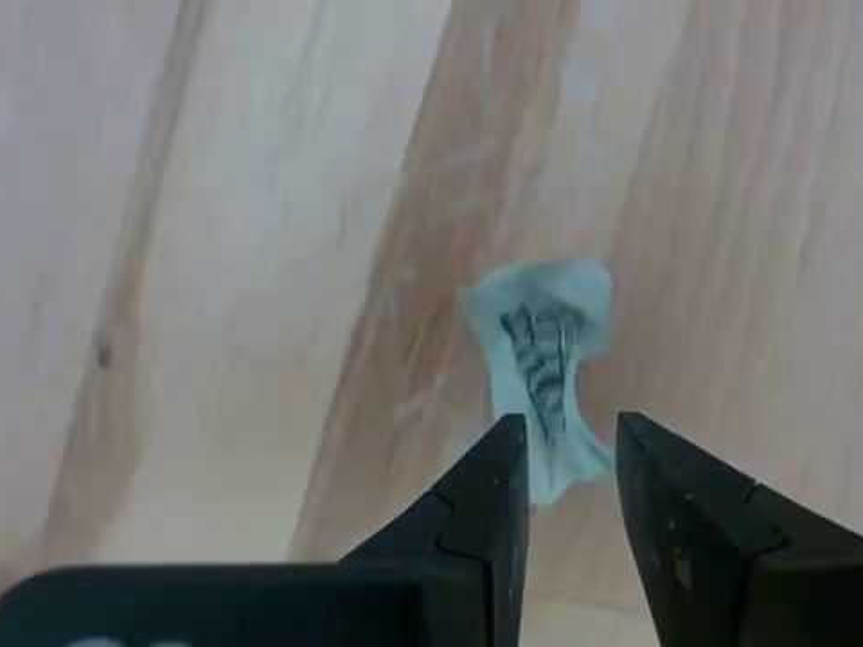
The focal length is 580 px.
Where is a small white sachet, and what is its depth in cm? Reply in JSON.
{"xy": [538, 306], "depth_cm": 13.4}
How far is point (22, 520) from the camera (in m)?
0.119
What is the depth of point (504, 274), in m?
0.132
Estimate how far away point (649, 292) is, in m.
0.140
